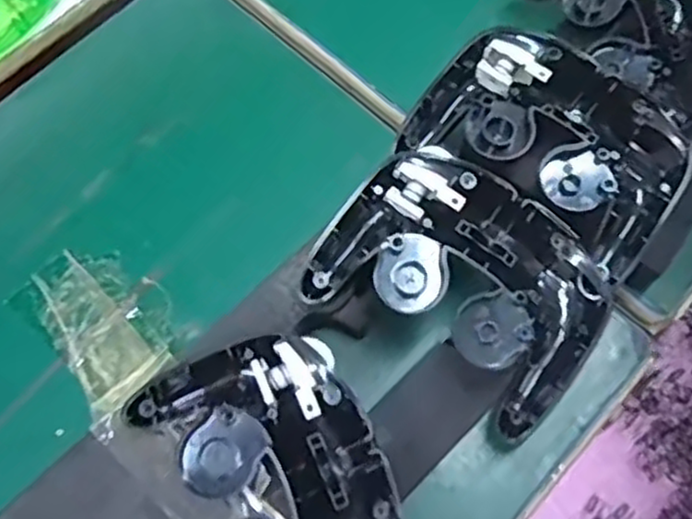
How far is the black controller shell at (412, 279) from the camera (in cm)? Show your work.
Opposite edges: (350, 198), (586, 358)
Actual span ≈ 14.0 cm
Apparent span = √((586 - 350)² + (358 - 198)²) = 285 px
Focal length ≈ 730 px
Distance = focal length × actual span / apparent span = 730 × 14.0 / 285 = 35.9 cm
